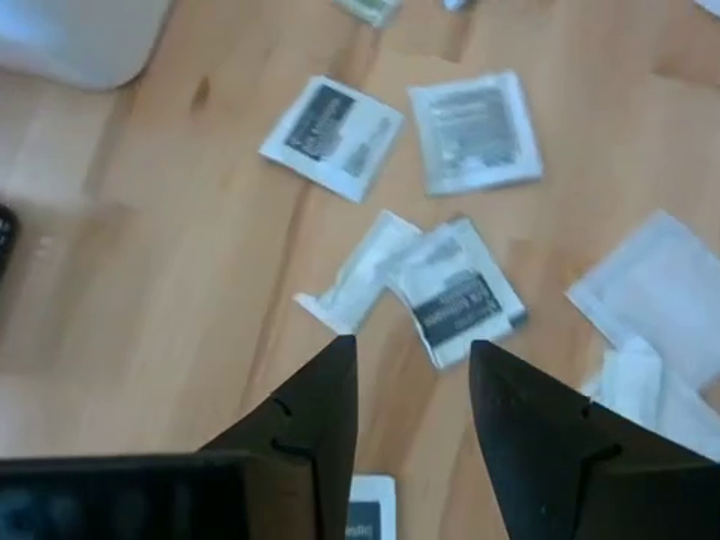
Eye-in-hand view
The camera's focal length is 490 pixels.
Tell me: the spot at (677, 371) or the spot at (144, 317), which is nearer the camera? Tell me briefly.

The spot at (677, 371) is nearer the lens.

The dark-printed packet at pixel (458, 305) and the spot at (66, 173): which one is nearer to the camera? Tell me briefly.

The dark-printed packet at pixel (458, 305) is nearer.

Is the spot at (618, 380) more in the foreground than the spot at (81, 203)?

yes

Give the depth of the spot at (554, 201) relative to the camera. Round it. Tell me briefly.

Estimated at 22 cm.

